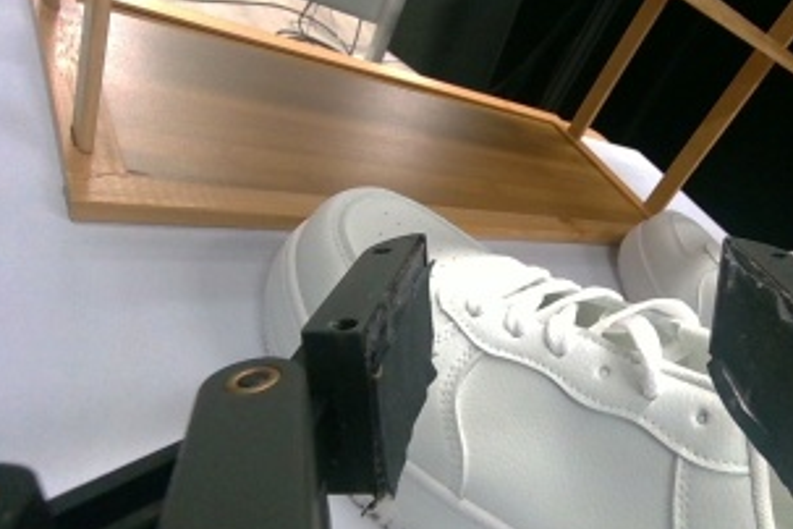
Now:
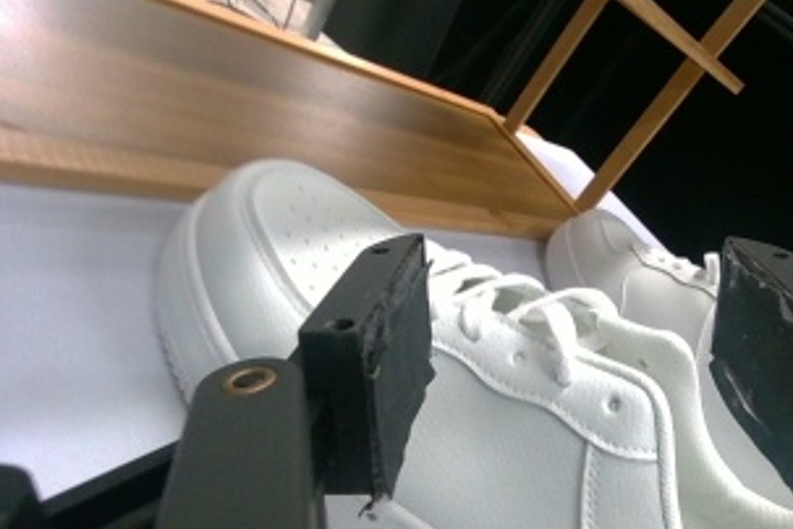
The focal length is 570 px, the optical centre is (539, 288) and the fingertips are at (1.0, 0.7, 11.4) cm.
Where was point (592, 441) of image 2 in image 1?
[682, 454]
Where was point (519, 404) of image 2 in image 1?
[606, 417]
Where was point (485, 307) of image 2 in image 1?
[568, 322]
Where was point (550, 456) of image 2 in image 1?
[640, 469]
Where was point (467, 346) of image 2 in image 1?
[553, 362]
